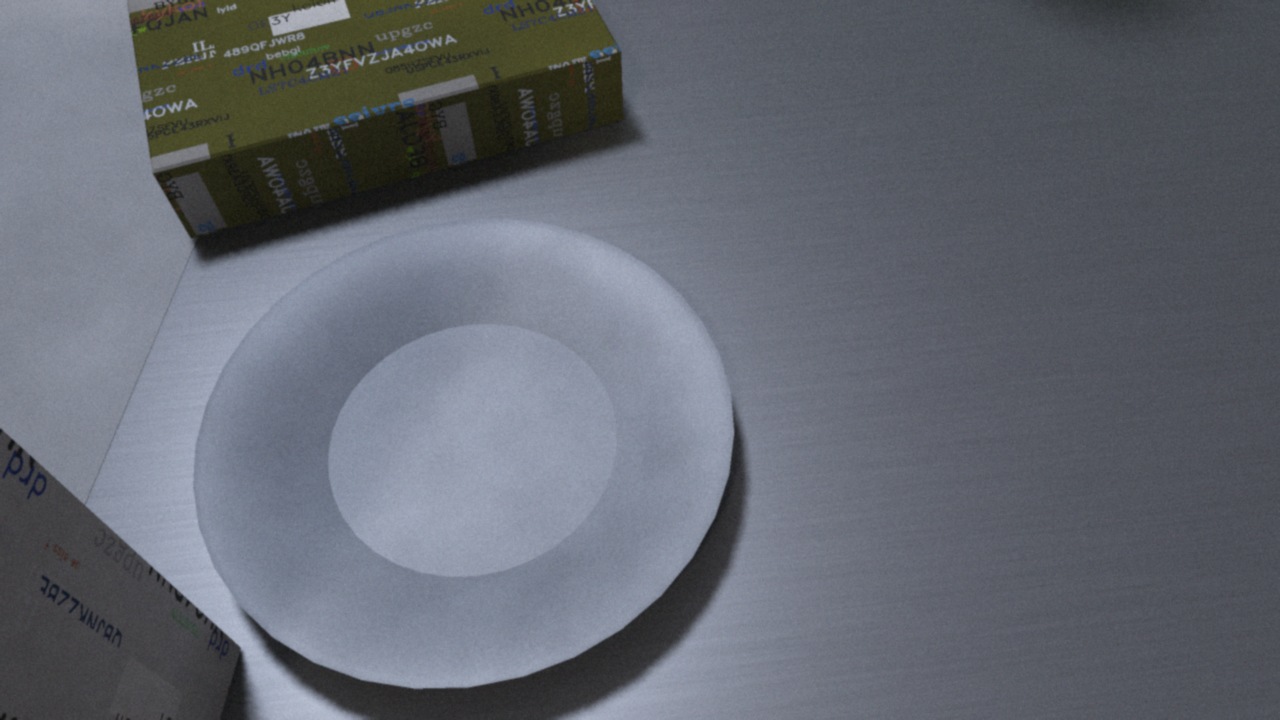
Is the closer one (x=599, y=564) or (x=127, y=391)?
(x=599, y=564)

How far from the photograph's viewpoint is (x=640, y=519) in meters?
0.259

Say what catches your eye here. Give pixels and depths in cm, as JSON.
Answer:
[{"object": "plate", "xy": [463, 453], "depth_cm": 27.9}]

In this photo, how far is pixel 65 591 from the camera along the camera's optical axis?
7.02 inches

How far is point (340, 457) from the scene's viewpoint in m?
0.279

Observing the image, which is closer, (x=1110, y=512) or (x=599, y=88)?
(x=1110, y=512)

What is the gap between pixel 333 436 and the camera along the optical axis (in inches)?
11.13

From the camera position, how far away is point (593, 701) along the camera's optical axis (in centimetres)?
24.4

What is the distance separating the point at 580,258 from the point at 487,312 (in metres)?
0.033

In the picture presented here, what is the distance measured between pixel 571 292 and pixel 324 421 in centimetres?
8.2

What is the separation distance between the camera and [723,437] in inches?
10.51

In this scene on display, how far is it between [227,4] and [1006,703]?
1.094ft

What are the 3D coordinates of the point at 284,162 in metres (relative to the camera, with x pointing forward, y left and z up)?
(0.319, 0.115, 0.064)

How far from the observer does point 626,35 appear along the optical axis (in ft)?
1.269

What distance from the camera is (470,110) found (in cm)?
33.0

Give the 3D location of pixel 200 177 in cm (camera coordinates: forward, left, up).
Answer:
(31.1, 13.9, 5.8)

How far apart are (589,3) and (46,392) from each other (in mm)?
216

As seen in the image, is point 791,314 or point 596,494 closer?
point 596,494
